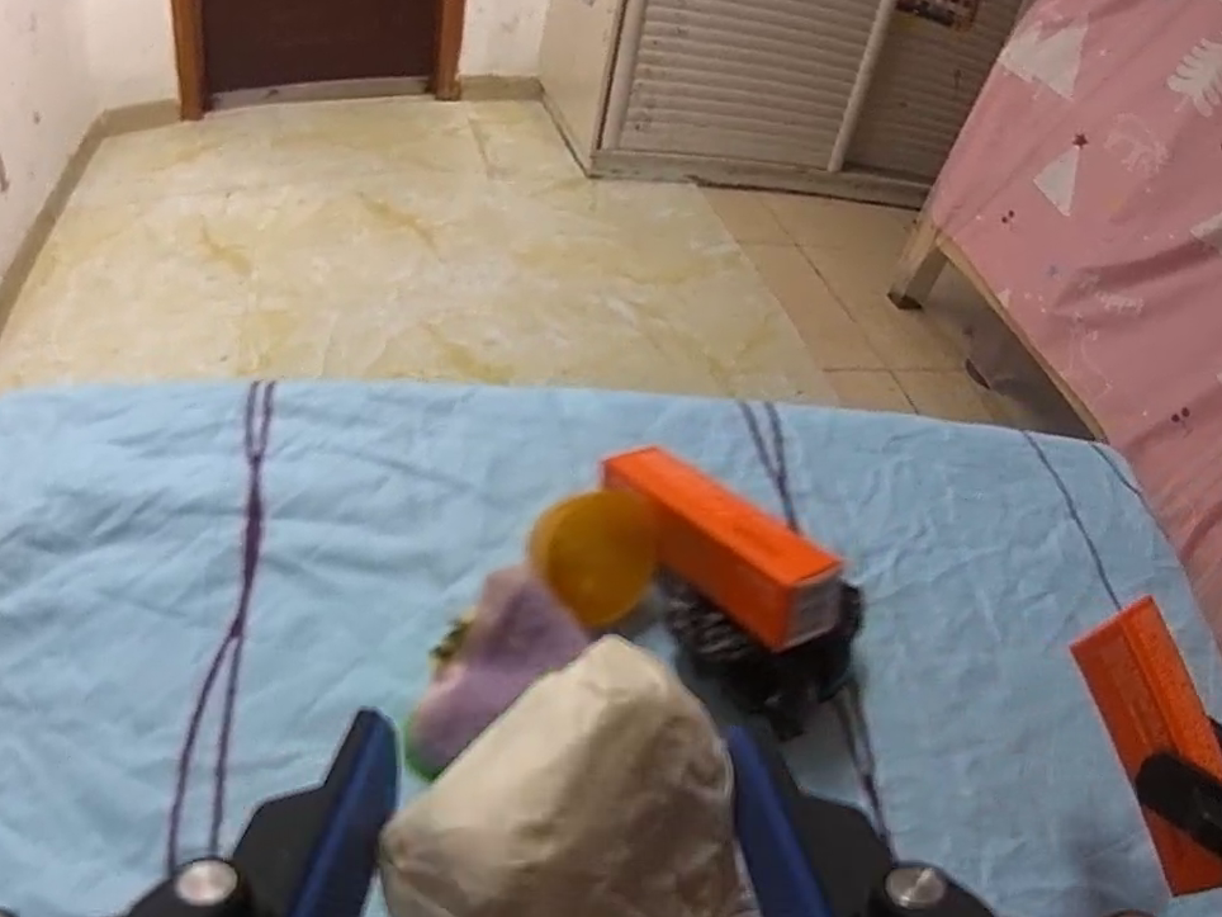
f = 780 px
Input: What's the depth to the light blue cloth at 65,595 in inches? Round it. Answer in JSON.
Output: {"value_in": 9}
Input: Could a parallel gripper set to 0.7 inches close around the orange box at 770,578? Answer in JSON.
Output: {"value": false}
Input: How far back from the lens is the orange box at 770,578 in inches? Round it. Answer in JSON.
Output: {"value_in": 8}
